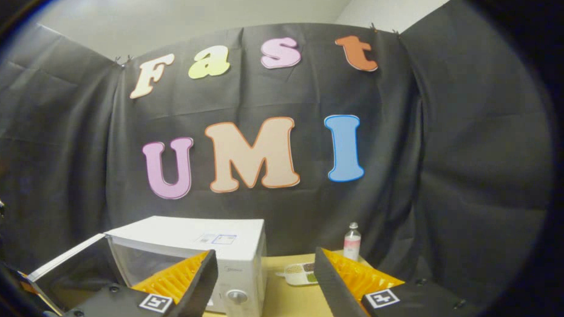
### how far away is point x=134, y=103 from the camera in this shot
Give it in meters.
0.796 meters

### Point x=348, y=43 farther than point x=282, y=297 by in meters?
0.370 meters

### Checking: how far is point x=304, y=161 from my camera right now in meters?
0.763 meters

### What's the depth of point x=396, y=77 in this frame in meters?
0.760 meters

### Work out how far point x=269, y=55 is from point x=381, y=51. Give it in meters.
0.596 meters

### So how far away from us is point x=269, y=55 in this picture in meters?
0.814 meters

